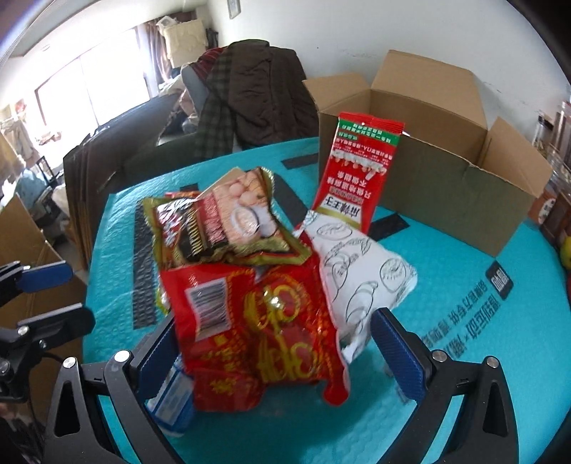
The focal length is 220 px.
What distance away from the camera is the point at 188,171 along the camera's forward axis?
0.28 meters

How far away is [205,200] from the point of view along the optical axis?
0.12 m

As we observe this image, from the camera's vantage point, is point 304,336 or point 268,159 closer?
point 304,336

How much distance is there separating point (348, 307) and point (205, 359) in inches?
3.11

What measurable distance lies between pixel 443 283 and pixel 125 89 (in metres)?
4.02

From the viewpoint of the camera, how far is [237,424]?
97mm

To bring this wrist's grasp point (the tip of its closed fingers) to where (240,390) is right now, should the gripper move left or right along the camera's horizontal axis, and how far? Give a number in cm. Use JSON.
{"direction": "left", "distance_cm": 2.4}

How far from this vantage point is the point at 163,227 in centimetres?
12.1

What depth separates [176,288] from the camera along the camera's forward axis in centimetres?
9.3

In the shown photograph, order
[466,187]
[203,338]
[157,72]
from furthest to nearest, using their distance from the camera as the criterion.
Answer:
1. [157,72]
2. [466,187]
3. [203,338]

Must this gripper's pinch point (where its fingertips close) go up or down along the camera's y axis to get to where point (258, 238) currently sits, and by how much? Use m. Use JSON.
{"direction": "up", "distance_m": 0.039}

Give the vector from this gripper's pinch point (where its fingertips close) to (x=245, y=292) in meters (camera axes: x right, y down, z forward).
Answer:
(-0.019, -0.012, -0.020)

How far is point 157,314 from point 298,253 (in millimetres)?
123

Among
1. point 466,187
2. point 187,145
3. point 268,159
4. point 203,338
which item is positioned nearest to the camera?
point 203,338

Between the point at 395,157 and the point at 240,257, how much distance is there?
15.3cm

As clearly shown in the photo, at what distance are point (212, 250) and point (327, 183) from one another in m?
0.12

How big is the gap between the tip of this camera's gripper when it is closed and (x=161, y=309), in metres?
0.09

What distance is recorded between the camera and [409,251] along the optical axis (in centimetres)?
17.2

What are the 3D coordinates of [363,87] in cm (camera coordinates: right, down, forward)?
(13.4, -25.4, 27.4)

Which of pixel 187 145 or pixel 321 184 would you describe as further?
pixel 187 145

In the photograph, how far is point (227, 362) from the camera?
10.0 centimetres

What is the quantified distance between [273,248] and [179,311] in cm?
5.7

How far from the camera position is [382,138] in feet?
0.49

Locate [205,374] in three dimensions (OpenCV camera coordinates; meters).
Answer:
(-0.040, 0.068, 0.095)

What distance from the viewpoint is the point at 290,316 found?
0.339 ft

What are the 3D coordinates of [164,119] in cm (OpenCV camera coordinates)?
(-63.7, -67.0, 93.1)

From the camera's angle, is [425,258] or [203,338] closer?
[203,338]
